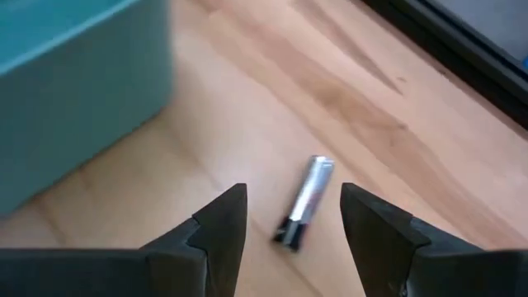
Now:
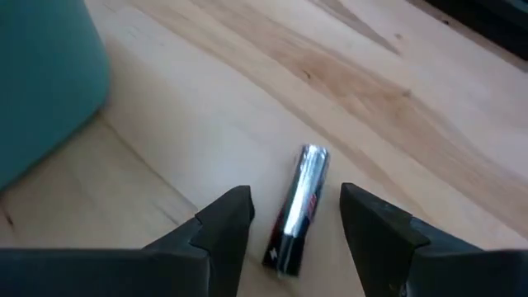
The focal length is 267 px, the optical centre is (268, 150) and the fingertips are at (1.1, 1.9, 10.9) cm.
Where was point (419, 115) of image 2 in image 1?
[411, 146]
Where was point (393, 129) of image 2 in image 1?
[388, 154]
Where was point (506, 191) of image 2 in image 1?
[474, 216]
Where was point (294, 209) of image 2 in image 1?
[301, 201]
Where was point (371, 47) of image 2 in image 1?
[378, 85]
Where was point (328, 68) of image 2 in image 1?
[342, 98]
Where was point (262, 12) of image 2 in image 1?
[295, 46]
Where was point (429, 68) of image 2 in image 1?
[424, 108]
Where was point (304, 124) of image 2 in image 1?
[316, 140]
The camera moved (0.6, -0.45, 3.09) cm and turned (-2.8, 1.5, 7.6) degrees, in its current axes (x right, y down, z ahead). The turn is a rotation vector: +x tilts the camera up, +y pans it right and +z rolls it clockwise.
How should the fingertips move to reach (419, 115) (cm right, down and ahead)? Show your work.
Match in image 1: (411, 146)
Lens distortion: small
With the camera's turn undone = (411, 146) rotated by (2.8, -1.5, -7.6) degrees = (400, 115)
Disparity in x = 400 - 419 = -19 px
Pixels from centre = 400 - 268 = 132 px
Depth = (focal length * move right - pixels from centre * move ahead) / disparity = (267 * 0.6 - 132 * 3.09) / (-19) = (160.2 - 407.88) / (-19) = -247.68 / (-19) = 13.0 cm
Right of the camera = (x - centre x) * depth / focal length = (419 - 268) * 13.0 / 267 = 7.4 cm
Down from the camera = (y - centre y) * depth / focal length = (115 - 150) * 13.0 / 267 = -1.7 cm
From the fingertips = (right, down, depth) - fingertips = (7.4, -1.7, 13.0) - (1.1, 1.9, 10.9) = (6.3, -3.6, 2.1) cm
If I closed now, would that point be between the fingertips? no
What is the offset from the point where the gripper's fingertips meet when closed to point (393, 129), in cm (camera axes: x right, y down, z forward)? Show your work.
Match in image 1: (388, 154)
Lens distortion: small
With the camera's turn undone = (388, 154) rotated by (2.8, -1.5, -7.6) degrees = (379, 126)
Disparity in x = 379 - 393 = -14 px
Pixels from centre = 379 - 268 = 111 px
Depth = (focal length * move right - pixels from centre * move ahead) / disparity = (267 * 0.6 - 111 * 3.09) / (-14) = (160.2 - 342.99) / (-14) = -182.79 / (-14) = 13.1 cm
Right of the camera = (x - centre x) * depth / focal length = (393 - 268) * 13.1 / 267 = 6.1 cm
Down from the camera = (y - centre y) * depth / focal length = (129 - 150) * 13.1 / 267 = -1.0 cm
From the fingertips = (right, down, depth) - fingertips = (6.1, -1.0, 13.1) - (1.1, 1.9, 10.9) = (5.0, -2.9, 2.2) cm
If I closed now, would that point be between the fingertips? no
